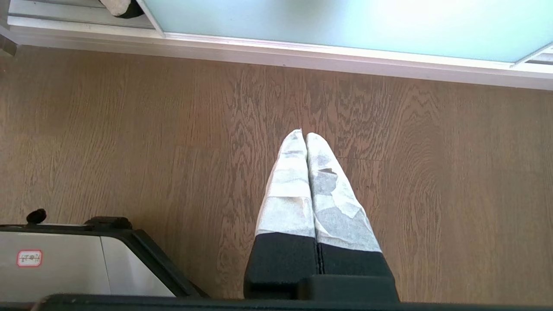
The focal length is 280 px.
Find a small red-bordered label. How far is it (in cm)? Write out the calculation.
Position in the image: (29, 256)
Endpoints: (17, 258), (42, 258)
Apparent size = 42 − 17 = 25 px
True size ≈ 3.3 cm
Depth = focal length × true size ÷ apparent size = 280 × 3.3 ÷ 25 = 37.0 cm
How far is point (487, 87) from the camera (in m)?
0.726
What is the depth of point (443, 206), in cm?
67.9
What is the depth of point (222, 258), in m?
0.636
